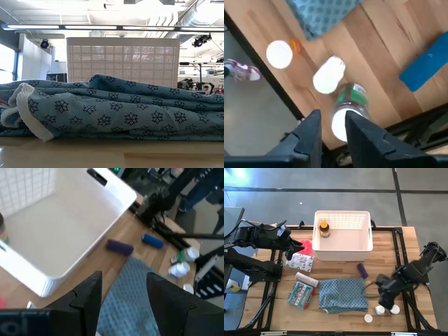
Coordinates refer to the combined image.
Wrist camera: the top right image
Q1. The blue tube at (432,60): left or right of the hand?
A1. right

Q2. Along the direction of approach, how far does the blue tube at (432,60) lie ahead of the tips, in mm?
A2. around 198mm

